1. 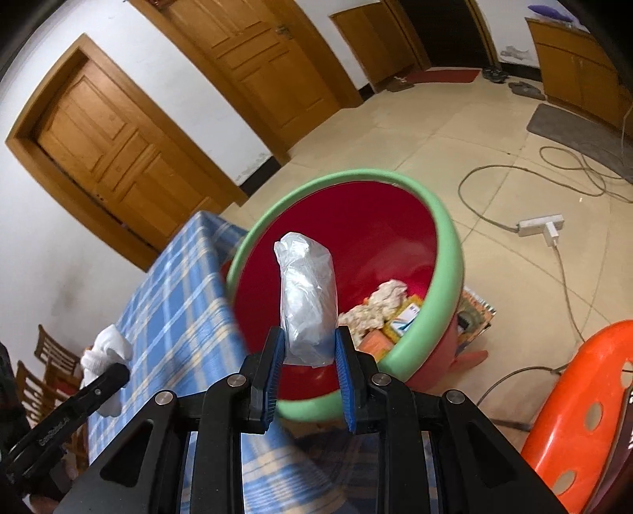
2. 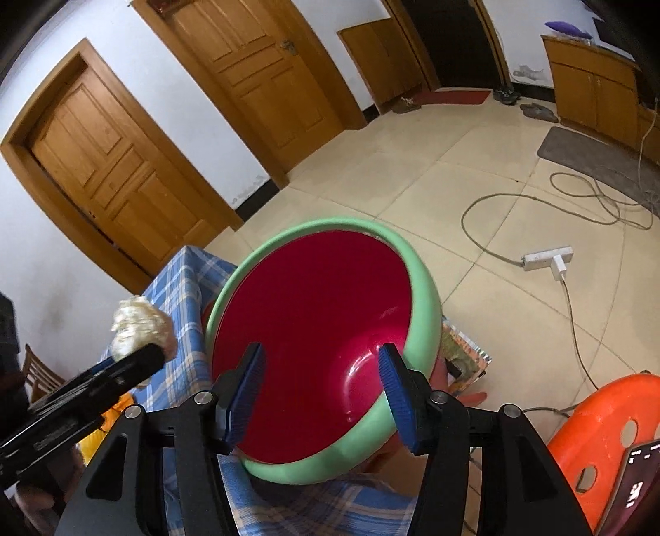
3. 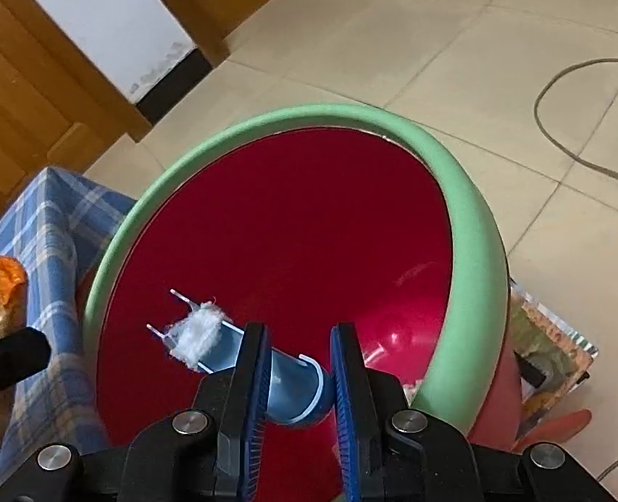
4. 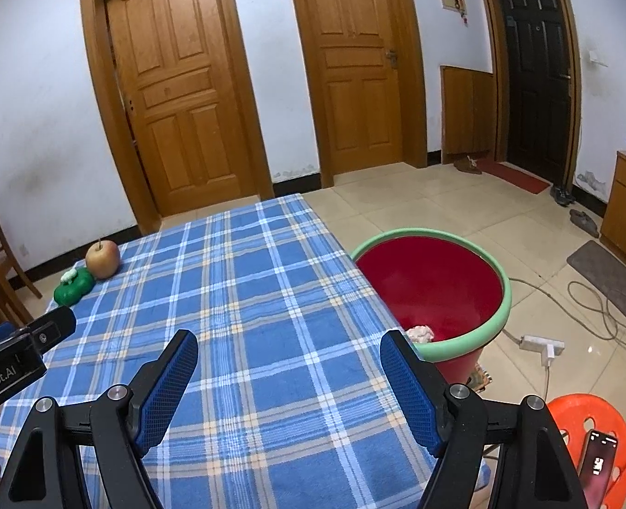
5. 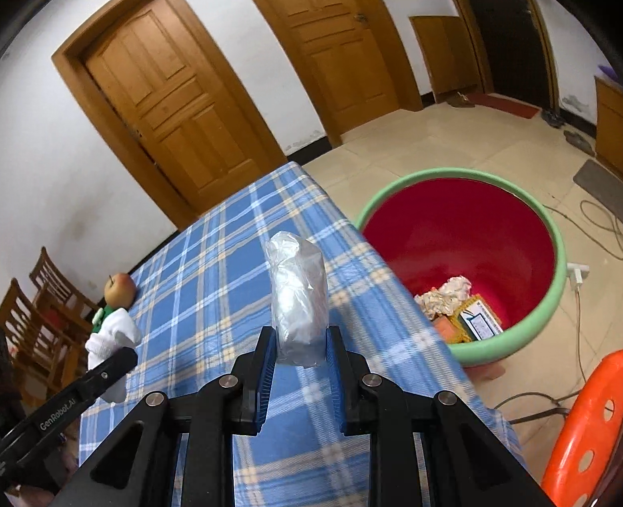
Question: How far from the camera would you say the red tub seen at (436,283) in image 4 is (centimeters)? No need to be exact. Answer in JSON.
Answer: {"estimate_cm": 48}

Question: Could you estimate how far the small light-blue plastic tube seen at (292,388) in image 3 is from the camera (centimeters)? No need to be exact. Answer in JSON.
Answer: {"estimate_cm": 13}

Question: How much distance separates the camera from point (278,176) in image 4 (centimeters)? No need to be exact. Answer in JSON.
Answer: {"estimate_cm": 191}

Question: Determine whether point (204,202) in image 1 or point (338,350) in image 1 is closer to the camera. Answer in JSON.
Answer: {"estimate": "point (338,350) in image 1"}

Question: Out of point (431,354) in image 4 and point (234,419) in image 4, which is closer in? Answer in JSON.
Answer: {"estimate": "point (234,419) in image 4"}

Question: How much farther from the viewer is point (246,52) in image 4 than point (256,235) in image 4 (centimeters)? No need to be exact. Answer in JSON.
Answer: {"estimate_cm": 92}

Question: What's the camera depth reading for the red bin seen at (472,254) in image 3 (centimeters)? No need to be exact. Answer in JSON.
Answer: {"estimate_cm": 14}

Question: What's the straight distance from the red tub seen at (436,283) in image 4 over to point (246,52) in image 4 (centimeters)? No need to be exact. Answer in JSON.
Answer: {"estimate_cm": 169}

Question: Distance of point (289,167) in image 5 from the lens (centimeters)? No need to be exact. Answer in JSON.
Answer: {"estimate_cm": 44}

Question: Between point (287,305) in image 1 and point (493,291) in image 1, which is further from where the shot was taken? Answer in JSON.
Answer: {"estimate": "point (493,291) in image 1"}

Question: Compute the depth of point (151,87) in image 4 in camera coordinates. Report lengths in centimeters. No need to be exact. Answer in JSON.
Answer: {"estimate_cm": 149}

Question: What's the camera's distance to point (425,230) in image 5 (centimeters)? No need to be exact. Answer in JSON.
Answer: {"estimate_cm": 34}

